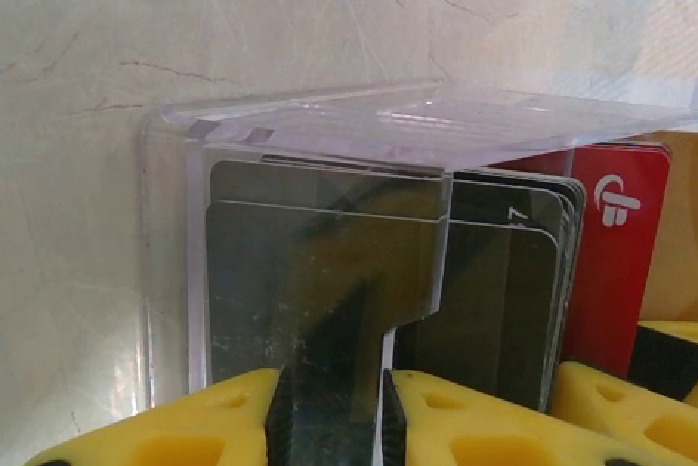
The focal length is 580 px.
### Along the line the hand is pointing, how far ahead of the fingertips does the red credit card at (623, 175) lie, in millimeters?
around 30 mm

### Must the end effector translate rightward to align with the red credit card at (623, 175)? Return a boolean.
true

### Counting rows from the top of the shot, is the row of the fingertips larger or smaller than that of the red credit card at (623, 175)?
larger

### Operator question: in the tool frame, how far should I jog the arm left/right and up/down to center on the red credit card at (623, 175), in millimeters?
right 54 mm / up 26 mm

